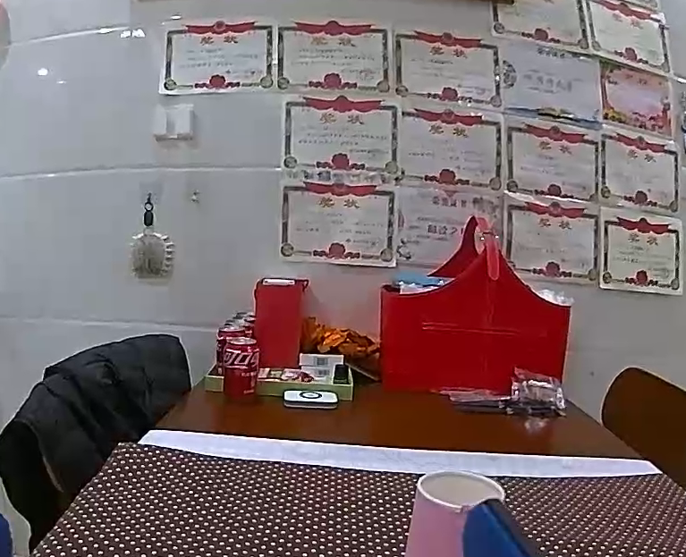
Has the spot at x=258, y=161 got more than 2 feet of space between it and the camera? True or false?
True.
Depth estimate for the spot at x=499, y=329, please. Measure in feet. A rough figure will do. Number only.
4
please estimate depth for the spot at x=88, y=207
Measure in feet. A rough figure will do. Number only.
4
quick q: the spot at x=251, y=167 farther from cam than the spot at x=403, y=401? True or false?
True.
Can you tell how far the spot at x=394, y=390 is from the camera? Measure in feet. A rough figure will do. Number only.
4
